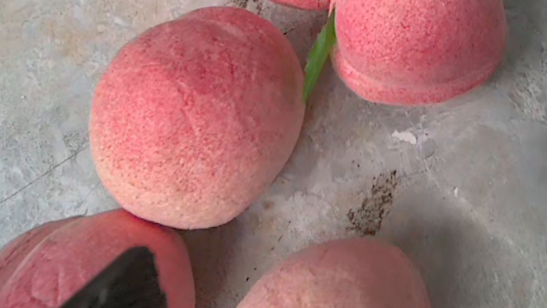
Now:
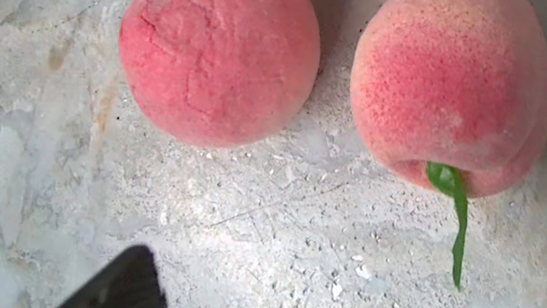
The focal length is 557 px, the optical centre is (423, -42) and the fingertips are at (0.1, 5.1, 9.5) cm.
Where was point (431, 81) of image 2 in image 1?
out of view
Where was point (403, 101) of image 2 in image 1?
out of view
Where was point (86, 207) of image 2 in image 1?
out of view
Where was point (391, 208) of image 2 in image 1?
out of view
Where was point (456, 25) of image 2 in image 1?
out of view
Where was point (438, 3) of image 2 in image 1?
out of view
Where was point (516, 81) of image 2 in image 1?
out of view
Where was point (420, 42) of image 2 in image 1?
out of view
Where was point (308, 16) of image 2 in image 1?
[181, 273]
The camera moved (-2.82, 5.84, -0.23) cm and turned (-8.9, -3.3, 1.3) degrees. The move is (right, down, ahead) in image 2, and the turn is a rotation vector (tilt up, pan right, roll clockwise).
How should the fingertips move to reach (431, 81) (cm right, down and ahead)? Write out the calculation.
Same point in image 1: out of view, so can't triangulate
Depth by eye ≈ 18.0 cm
Right of the camera ≈ 0.3 cm
Down from the camera ≈ 3.7 cm
From the fingertips = (right, down, depth) − fingertips = (0.3, 3.7, 18.0) − (0.1, 5.1, 9.5) = (0.2, -1.4, 8.5) cm
Is that point where the fingertips would close? no
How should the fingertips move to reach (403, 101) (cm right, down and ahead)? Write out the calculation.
Same point in image 1: out of view, so can't triangulate
Depth by eye ≈ 17.6 cm
Right of the camera ≈ -0.6 cm
Down from the camera ≈ 4.2 cm
From the fingertips = (right, down, depth) − fingertips = (-0.6, 4.2, 17.6) − (0.1, 5.1, 9.5) = (-0.7, -0.9, 8.1) cm
Is that point where the fingertips would close? no
